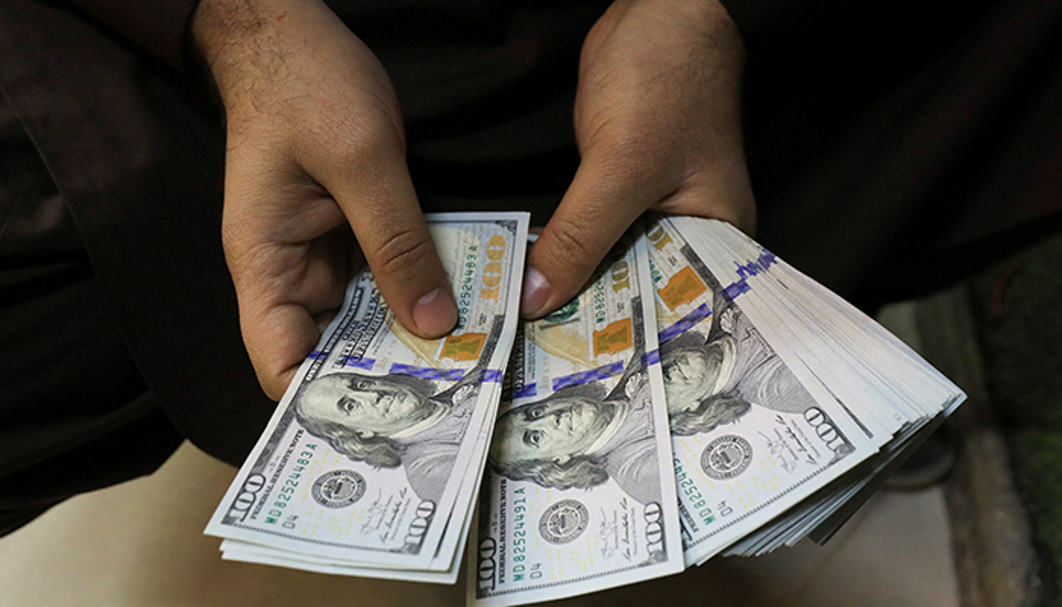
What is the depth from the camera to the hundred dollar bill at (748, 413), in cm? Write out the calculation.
Edge pixels: (652, 220), (826, 486)
Physical size parallel to the image plane ≈ 10.1 cm
Size in the image = √((826 − 652)² + (486 − 220)²) = 318 px
Focal length ≈ 1320 px
Distance = focal length × physical size ÷ size in the image = 1320 × 10.1 ÷ 318 = 41.9 cm
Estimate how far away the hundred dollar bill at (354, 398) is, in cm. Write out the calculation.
Edge pixels: (470, 212), (313, 557)
Physical size parallel to the image plane ≈ 12.2 cm
Size in the image = √((470 − 313)² + (557 − 212)²) = 379 px
Distance = focal length × physical size ÷ size in the image = 1320 × 12.2 ÷ 379 = 42.5 cm
